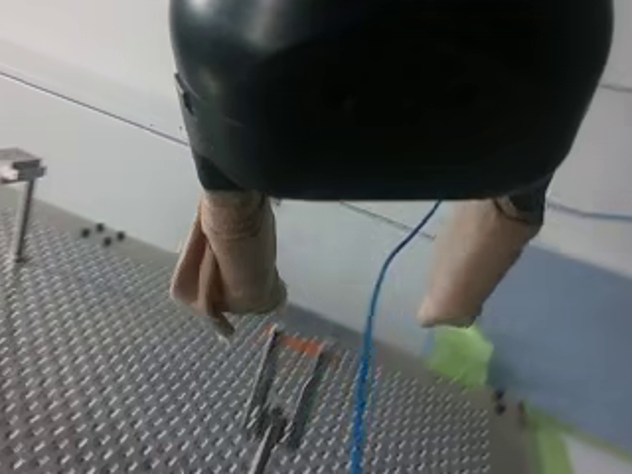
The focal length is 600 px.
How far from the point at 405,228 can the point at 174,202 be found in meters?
0.46

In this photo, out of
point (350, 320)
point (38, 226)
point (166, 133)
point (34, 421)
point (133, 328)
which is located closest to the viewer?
point (34, 421)

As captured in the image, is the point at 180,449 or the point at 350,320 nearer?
the point at 180,449

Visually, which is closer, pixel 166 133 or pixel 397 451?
pixel 397 451

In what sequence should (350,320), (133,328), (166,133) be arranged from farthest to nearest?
1. (166,133)
2. (350,320)
3. (133,328)

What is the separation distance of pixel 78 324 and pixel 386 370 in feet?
1.07

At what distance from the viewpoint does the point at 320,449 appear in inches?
19.93

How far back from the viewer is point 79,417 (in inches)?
17.47

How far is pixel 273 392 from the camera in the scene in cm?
57.7

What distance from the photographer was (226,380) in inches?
21.51

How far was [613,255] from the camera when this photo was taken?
1.23m

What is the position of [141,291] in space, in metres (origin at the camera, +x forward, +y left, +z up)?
(0.645, 0.187, -0.058)

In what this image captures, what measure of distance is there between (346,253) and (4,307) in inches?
24.39

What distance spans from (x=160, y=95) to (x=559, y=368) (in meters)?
1.01

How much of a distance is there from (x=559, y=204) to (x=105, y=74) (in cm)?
103.5

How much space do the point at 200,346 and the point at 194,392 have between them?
0.07m

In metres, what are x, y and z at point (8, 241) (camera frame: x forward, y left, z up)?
(0.653, 0.330, -0.006)

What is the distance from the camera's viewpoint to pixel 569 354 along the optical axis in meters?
0.85

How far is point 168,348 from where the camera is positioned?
56.4 cm

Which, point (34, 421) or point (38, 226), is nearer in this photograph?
point (34, 421)

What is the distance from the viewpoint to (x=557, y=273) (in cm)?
107.3

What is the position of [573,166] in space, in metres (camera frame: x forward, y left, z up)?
(1.207, -0.517, 0.140)

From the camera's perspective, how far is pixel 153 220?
1.21 metres
